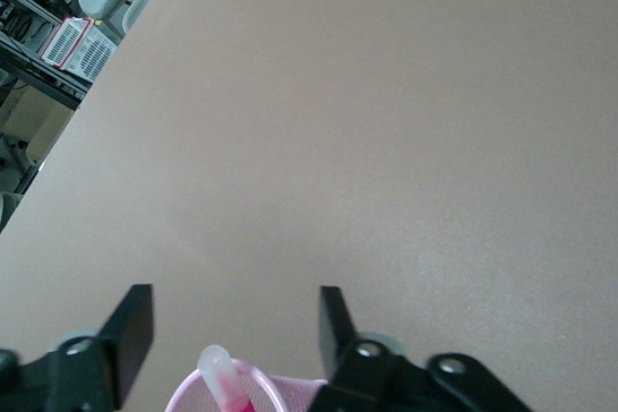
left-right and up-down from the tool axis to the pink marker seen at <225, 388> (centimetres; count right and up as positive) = -0.5, -3.8
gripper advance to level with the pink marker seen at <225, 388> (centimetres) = 1.8
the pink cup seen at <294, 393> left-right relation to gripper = right
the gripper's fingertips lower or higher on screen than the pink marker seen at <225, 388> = higher
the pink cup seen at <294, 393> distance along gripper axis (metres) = 0.046
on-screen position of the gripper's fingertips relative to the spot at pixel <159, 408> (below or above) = above
